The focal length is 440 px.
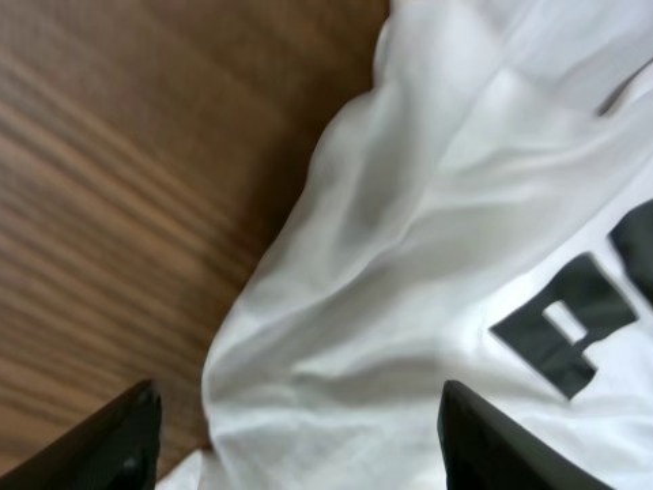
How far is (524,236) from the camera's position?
0.531ft

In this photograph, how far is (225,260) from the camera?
5.29 inches

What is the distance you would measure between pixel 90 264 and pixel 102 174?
28mm

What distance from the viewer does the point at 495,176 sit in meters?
0.15

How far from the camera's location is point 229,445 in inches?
6.79

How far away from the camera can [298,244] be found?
136 millimetres

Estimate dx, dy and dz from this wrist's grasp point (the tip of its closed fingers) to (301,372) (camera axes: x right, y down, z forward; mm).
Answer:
(-4, 13, 69)

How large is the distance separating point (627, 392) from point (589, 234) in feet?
0.42

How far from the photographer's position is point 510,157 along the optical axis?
5.72 inches

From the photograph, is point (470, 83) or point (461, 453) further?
point (470, 83)

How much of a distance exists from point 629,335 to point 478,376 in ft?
0.28

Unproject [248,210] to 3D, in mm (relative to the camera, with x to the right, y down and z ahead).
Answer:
(-23, -10, 128)

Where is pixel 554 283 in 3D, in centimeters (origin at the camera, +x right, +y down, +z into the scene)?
(9.2, 1.6, 18.3)

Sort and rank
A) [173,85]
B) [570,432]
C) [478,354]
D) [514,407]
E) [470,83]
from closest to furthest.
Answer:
[173,85] → [470,83] → [478,354] → [514,407] → [570,432]

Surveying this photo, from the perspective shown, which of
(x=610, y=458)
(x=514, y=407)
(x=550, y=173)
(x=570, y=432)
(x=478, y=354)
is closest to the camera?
(x=550, y=173)

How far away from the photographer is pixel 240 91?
110mm

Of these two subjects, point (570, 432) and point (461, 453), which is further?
point (570, 432)

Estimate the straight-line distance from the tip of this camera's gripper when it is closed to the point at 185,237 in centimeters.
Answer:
5.9

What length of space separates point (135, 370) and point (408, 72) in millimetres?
127

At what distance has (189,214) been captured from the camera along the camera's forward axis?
123mm

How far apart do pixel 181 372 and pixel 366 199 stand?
8.8cm

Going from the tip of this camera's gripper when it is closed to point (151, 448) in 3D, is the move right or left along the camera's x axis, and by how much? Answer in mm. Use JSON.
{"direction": "left", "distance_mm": 30}

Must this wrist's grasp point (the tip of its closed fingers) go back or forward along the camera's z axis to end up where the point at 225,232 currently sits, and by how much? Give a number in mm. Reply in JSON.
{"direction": "forward", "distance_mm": 34}

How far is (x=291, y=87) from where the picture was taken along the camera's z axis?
4.45 inches

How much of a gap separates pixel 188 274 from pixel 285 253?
0.099ft

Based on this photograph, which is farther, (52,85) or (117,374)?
(117,374)

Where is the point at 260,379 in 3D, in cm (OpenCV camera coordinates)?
(-2.4, 4.9, 16.0)
